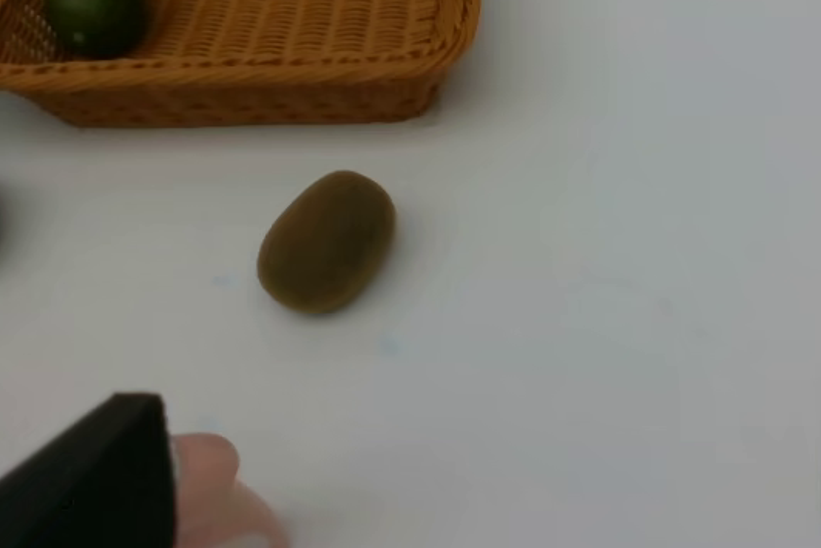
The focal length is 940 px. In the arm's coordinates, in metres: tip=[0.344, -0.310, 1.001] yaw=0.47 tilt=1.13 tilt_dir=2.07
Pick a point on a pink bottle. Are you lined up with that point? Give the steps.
Pink bottle: at (215, 508)
Spot straight below the gripper: below the picture
Error right in the picture ≈ -0.101 m
Error up in the picture ≈ 0.087 m
Picture right, in the arm's axes = (cos(yaw), sin(yaw)) = (cos(0.47), sin(0.47)) = (0.892, 0.453)
Picture up, in the arm's axes = (-sin(yaw), cos(yaw)) = (-0.453, 0.892)
Move = error right · picture right + error up · picture up = -0.101 · (0.892, 0.453) + 0.087 · (-0.453, 0.892) = (-0.130, 0.032) m
Goal = tip + move = (0.344, -0.310) + (-0.130, 0.032) = (0.214, -0.278) m
Distance to move = √((-0.130)² + 0.032²) = 0.134 m
Lined up (within 0.02 m)? 0.134 ≥ 0.02, so no
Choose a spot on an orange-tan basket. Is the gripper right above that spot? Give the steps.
Orange-tan basket: at (252, 98)
Spot straight below the gripper: below the picture
Error right in the picture ≈ -0.132 m
Error up in the picture ≈ 0.344 m
Picture right, in the arm's axes = (cos(yaw), sin(yaw)) = (cos(0.47), sin(0.47)) = (0.892, 0.453)
Picture up, in the arm's axes = (-sin(yaw), cos(yaw)) = (-0.453, 0.892)
Move = error right · picture right + error up · picture up = -0.132 · (0.892, 0.453) + 0.344 · (-0.453, 0.892) = (-0.274, 0.247) m
Goal = tip + move = (0.344, -0.310) + (-0.274, 0.247) = (0.070, -0.063) m
Distance to move = √((-0.274)² + 0.247²) = 0.369 m
Lined up (within 0.02 m)? 0.369 ≥ 0.02, so no
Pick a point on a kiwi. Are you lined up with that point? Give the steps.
Kiwi: at (327, 241)
Spot straight below the gripper: below the picture
Error right in the picture ≈ -0.077 m
Error up in the picture ≈ 0.230 m
Picture right, in the arm's axes = (cos(yaw), sin(yaw)) = (cos(0.47), sin(0.47)) = (0.892, 0.453)
Picture up, in the arm's axes = (-sin(yaw), cos(yaw)) = (-0.453, 0.892)
Move = error right · picture right + error up · picture up = -0.077 · (0.892, 0.453) + 0.230 · (-0.453, 0.892) = (-0.173, 0.170) m
Goal = tip + move = (0.344, -0.310) + (-0.173, 0.170) = (0.171, -0.140) m
Distance to move = √((-0.173)² + 0.170²) = 0.243 m
Lined up (within 0.02 m)? 0.243 ≥ 0.02, so no
